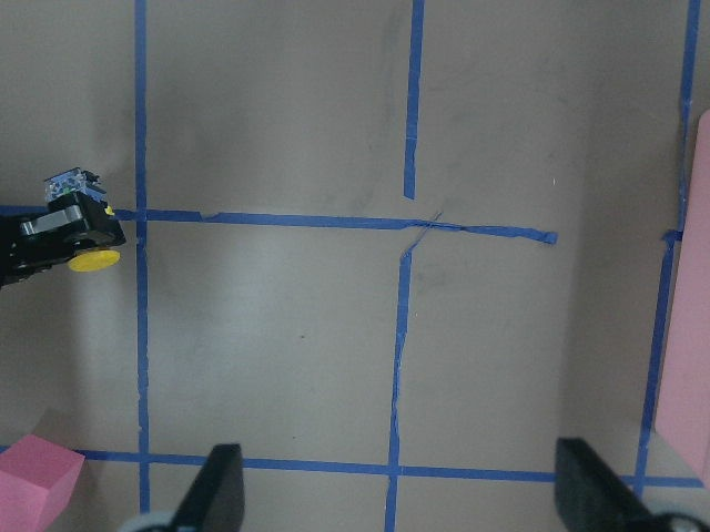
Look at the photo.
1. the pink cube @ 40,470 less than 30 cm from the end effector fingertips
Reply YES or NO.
NO
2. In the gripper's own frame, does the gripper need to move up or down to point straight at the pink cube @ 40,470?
down
